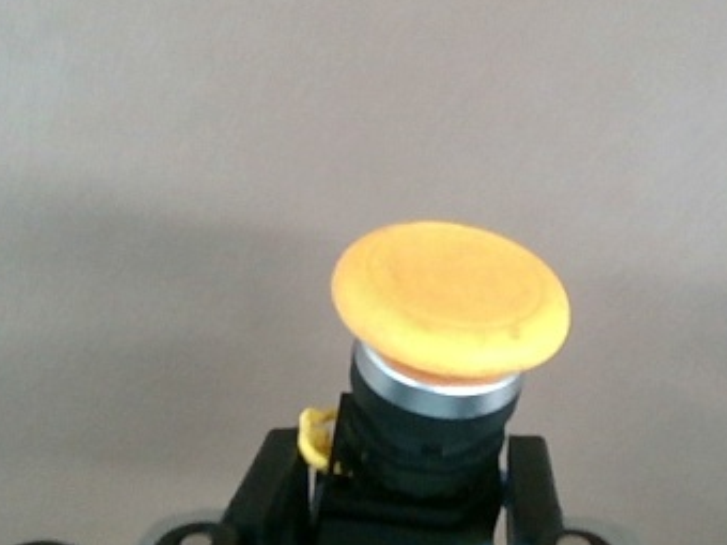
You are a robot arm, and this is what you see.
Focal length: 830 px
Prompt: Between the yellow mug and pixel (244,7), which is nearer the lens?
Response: Not in the image

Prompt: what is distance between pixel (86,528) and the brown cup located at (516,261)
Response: Not in frame

